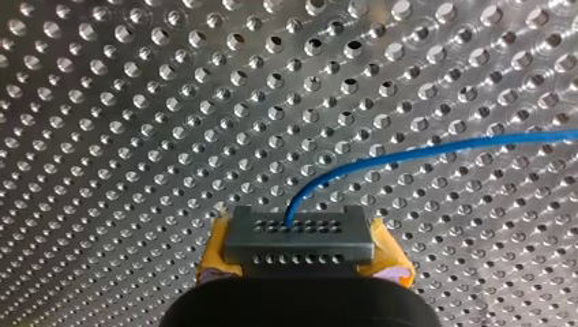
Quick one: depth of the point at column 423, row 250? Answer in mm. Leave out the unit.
290
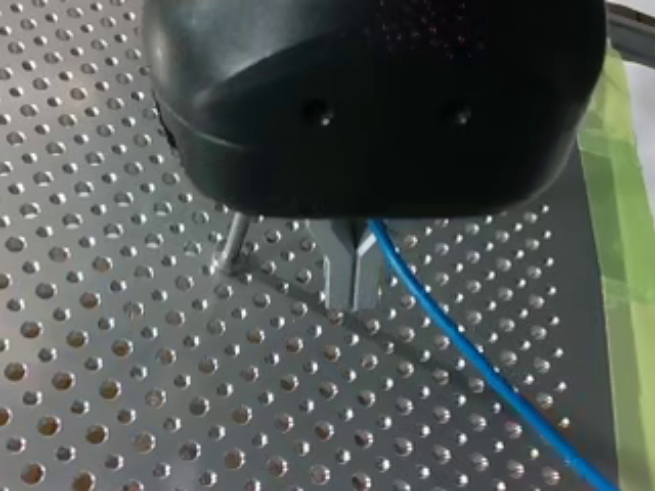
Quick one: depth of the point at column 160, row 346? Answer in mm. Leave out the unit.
289
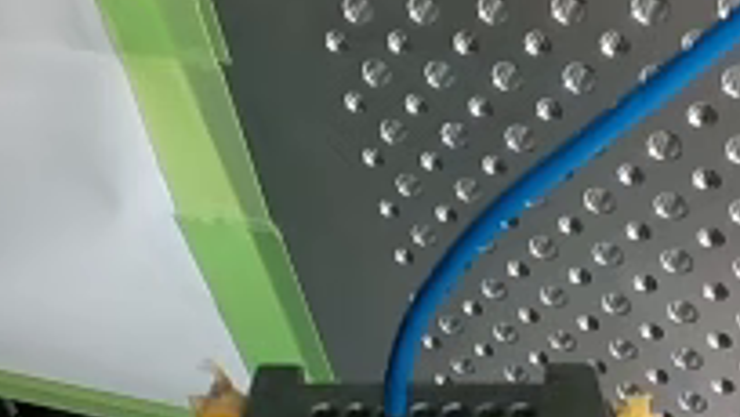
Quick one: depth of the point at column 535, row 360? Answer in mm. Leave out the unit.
363
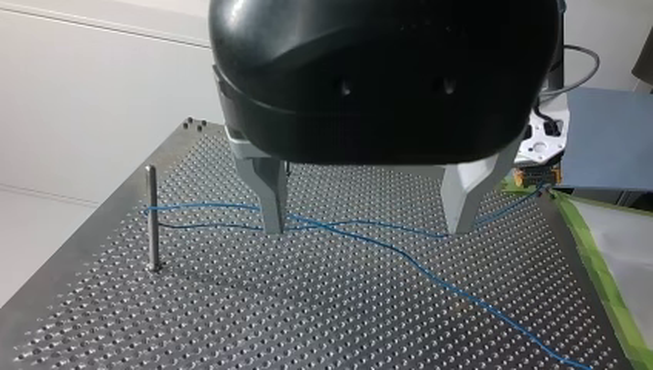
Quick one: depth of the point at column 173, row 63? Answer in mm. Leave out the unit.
1448
